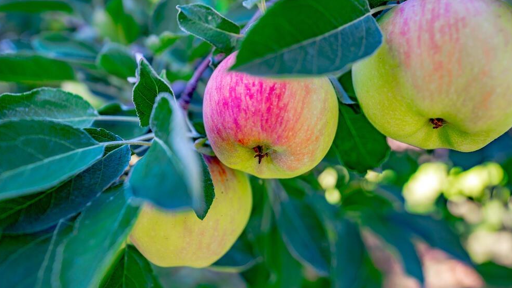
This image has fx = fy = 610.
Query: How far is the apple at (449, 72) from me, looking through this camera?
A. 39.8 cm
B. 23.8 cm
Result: B. 23.8 cm
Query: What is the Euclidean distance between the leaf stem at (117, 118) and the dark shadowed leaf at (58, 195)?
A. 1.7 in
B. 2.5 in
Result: B. 2.5 in
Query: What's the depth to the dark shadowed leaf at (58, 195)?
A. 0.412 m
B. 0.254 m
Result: B. 0.254 m
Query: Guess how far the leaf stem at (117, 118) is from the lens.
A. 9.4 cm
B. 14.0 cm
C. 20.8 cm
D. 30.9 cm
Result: D. 30.9 cm
